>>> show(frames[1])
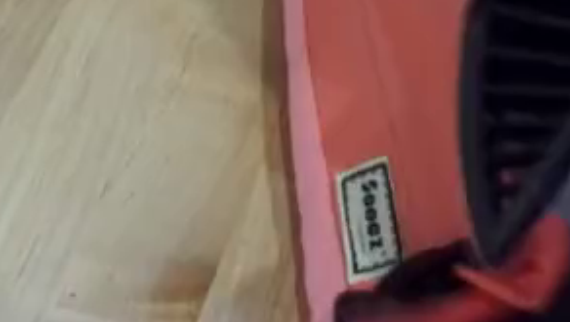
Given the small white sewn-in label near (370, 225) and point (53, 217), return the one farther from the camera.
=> The farther one is point (53, 217).
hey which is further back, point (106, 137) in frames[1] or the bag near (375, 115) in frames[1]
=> It's point (106, 137) in frames[1].
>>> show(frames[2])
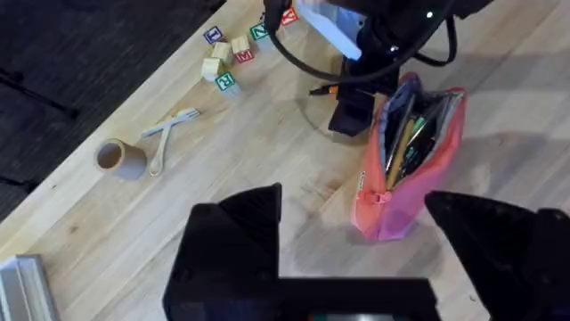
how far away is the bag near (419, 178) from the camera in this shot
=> Somewhere near 38.9 cm.
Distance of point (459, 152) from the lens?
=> Maybe 46.4 cm.
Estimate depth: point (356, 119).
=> Roughly 40.9 cm.
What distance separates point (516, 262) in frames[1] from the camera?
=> The depth is 15.1 cm.
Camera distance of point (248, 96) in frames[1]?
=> Somewhere near 28.4 cm.
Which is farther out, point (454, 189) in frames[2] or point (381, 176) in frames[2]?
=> I think point (454, 189) in frames[2].
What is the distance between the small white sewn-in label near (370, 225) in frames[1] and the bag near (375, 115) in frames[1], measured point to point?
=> About 3.2 cm, straight-line.
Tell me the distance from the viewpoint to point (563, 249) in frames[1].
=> Close to 14.7 cm.
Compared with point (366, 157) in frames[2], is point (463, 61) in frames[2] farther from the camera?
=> Yes
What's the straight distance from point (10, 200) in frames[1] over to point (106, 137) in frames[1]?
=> Approximately 4.0 cm.
